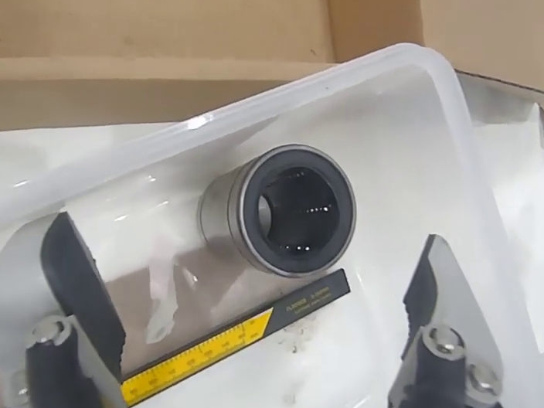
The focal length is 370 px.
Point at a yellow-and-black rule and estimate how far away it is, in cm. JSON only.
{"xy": [268, 319], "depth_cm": 20.8}
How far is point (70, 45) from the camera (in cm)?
17.2
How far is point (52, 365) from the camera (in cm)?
7.8
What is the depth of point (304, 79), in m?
0.12
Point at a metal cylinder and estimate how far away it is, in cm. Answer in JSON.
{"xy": [240, 220], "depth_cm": 13.5}
